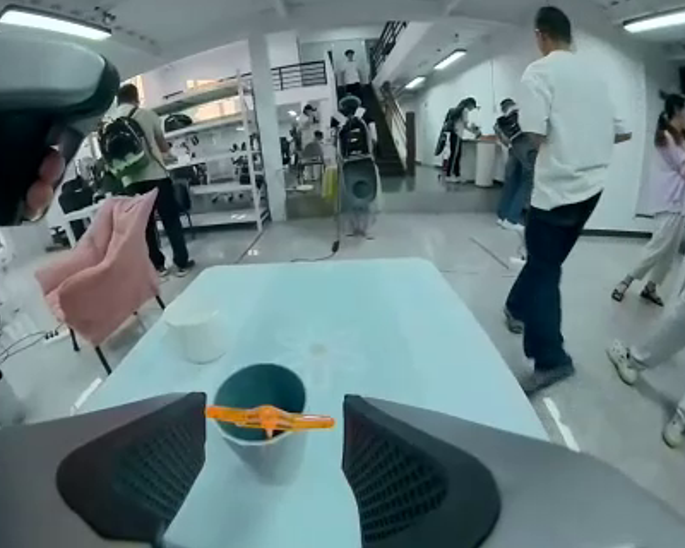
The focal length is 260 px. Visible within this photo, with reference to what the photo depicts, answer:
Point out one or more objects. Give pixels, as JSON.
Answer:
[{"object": "star stick", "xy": [268, 420]}]

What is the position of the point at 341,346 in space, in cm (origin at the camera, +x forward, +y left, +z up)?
(42.2, -0.1, -11.9)

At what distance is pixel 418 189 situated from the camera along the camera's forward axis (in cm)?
391.6

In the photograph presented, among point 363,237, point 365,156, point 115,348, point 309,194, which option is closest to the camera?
point 115,348

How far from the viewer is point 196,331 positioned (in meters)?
0.35

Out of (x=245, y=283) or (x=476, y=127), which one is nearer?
(x=245, y=283)

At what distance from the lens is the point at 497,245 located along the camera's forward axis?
257.3cm

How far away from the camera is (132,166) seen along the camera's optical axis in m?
1.53

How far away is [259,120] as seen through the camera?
10.117 feet

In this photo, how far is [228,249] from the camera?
2.74 metres

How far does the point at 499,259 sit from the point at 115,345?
3.15 metres

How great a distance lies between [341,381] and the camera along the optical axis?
14.12 inches

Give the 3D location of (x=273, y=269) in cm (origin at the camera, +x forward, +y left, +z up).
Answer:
(66.4, 18.1, 1.2)

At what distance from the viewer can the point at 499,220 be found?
10.408 feet

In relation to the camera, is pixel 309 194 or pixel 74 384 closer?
pixel 74 384

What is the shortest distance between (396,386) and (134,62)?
16.666 feet

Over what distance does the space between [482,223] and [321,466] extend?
3612 mm

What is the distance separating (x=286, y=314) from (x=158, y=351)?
25.6cm
